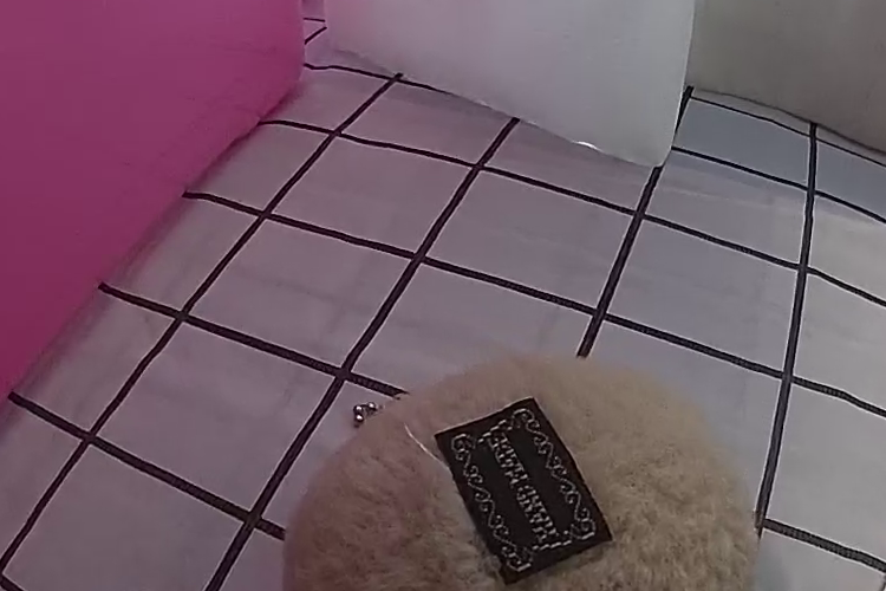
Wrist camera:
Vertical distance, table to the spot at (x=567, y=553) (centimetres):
4.0
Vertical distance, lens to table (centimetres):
12.9
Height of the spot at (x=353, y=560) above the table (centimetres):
3.7
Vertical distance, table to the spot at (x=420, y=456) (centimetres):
4.0
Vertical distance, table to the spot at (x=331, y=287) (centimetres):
0.0
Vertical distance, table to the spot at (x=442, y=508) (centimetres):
4.1
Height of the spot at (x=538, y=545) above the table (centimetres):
4.0
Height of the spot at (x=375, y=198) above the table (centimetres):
0.0
